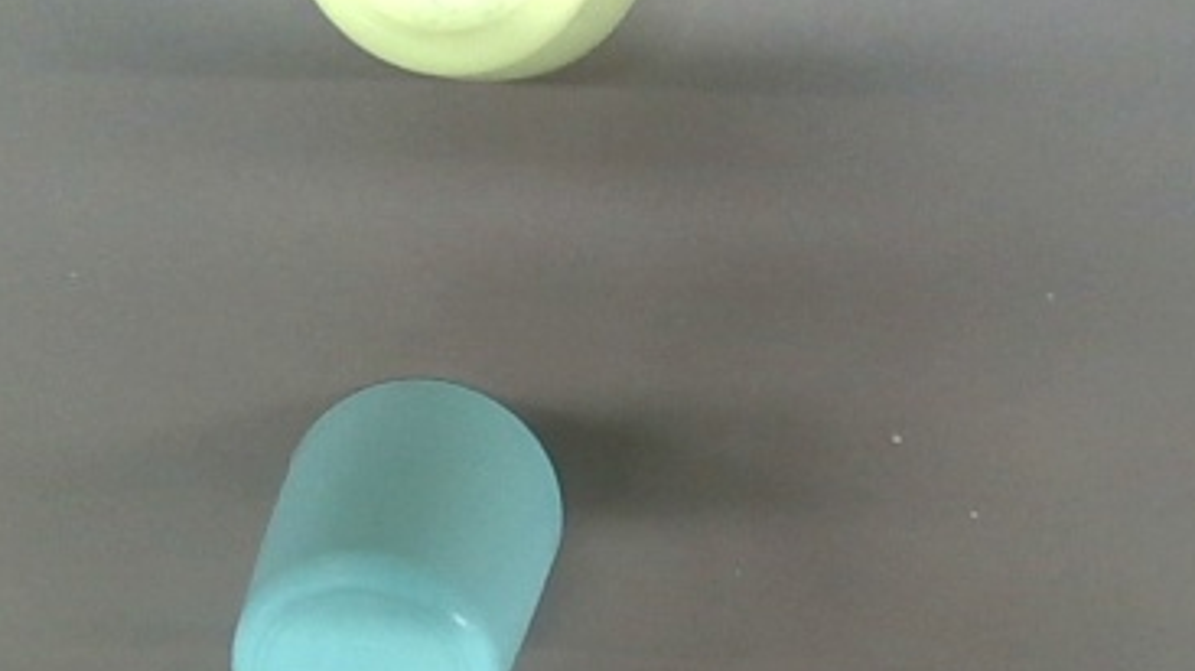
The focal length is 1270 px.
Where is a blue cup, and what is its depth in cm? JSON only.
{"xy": [418, 522], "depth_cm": 27.4}
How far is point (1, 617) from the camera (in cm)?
35.1
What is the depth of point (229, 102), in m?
0.308
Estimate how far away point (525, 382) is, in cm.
33.3
